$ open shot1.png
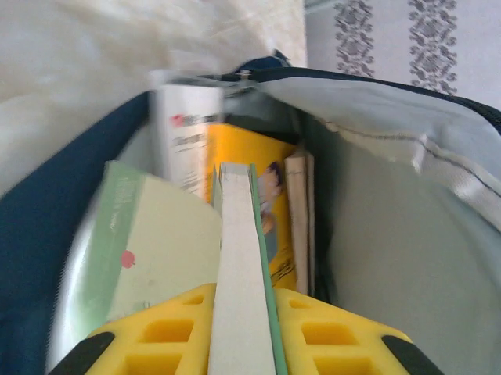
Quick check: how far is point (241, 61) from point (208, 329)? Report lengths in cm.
37.6 centimeters
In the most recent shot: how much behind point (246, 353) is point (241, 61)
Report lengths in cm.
33.1 centimeters
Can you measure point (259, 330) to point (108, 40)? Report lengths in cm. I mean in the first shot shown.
24.8 centimeters
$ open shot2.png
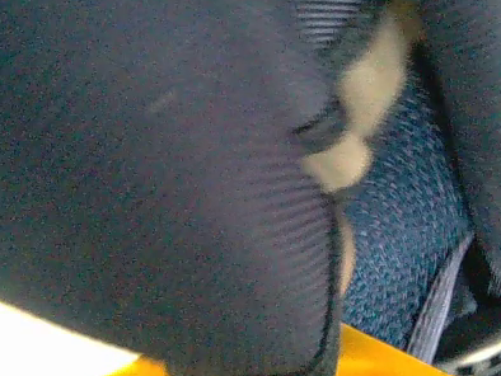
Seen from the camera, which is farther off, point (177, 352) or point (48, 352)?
point (48, 352)
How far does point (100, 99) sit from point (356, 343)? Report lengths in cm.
5.3 centimeters
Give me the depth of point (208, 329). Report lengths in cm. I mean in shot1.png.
6.5 centimeters
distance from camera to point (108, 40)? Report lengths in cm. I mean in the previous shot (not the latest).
23.3 centimeters
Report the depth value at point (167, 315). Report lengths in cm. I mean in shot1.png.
7.2 centimeters
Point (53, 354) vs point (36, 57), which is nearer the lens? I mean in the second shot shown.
point (36, 57)
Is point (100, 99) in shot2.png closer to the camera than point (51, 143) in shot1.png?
yes
